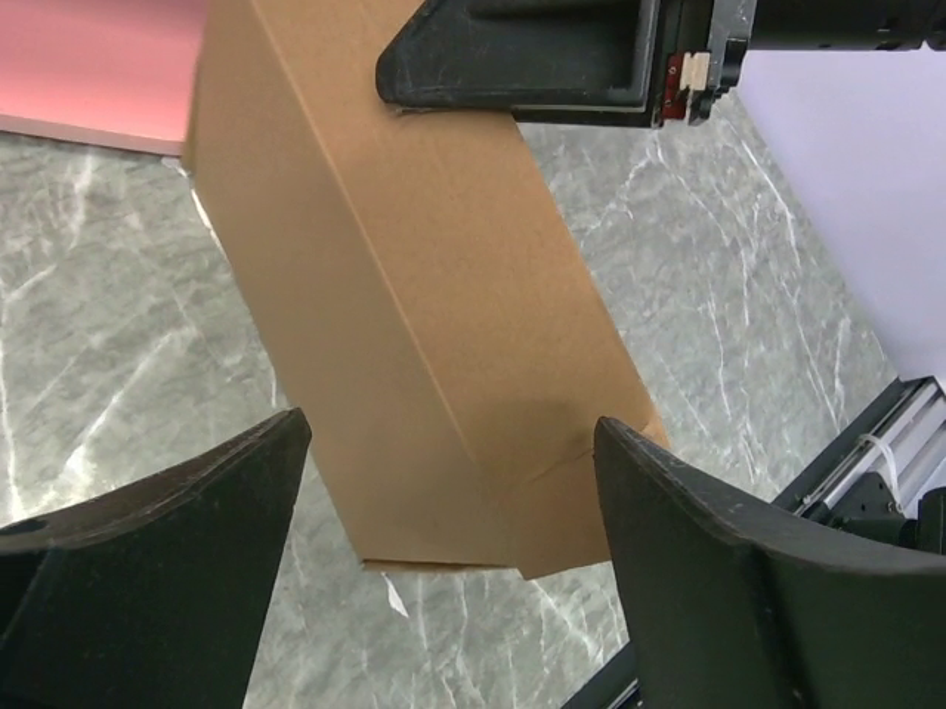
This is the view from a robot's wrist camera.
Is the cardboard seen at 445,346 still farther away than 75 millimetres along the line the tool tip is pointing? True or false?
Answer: false
